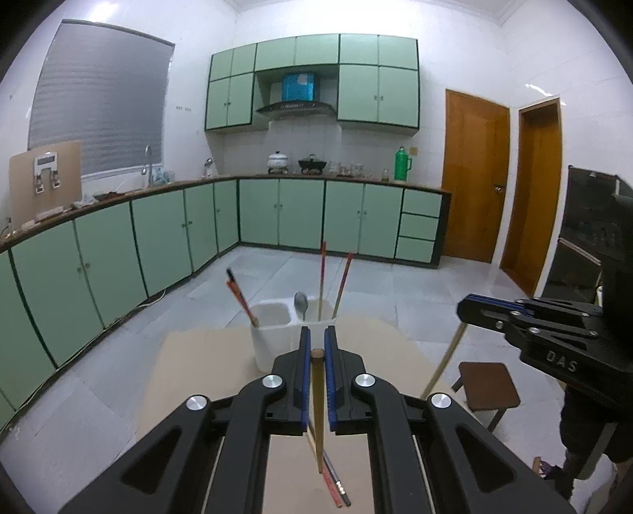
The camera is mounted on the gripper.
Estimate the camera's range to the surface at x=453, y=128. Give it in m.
2.18 meters

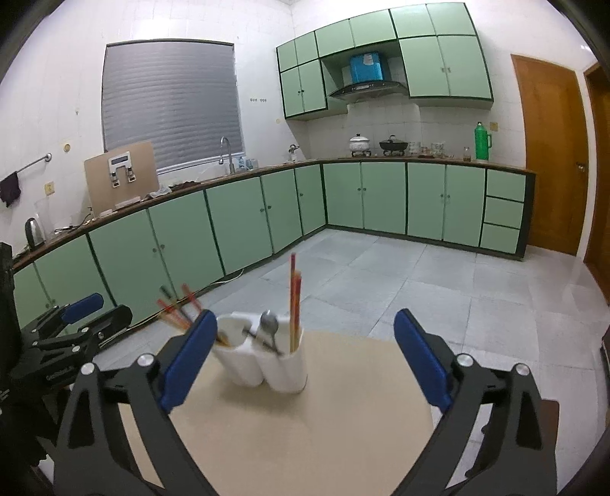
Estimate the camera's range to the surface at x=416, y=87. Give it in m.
1.53 meters

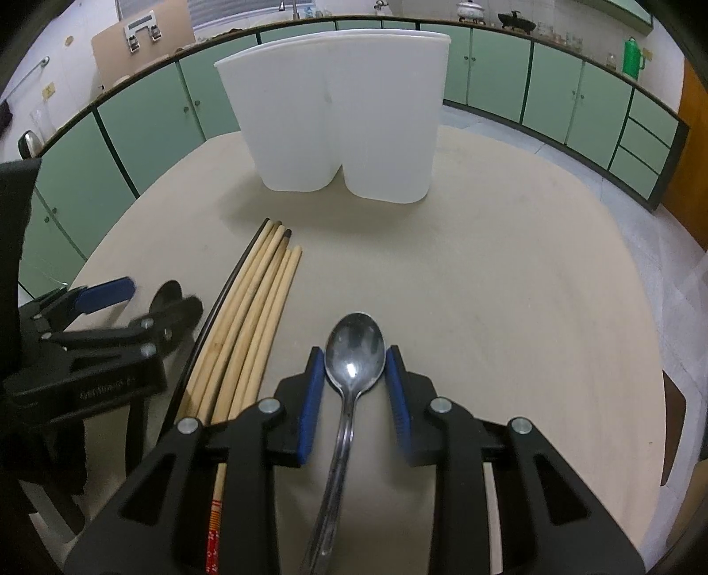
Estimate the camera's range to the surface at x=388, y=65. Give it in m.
0.10 meters

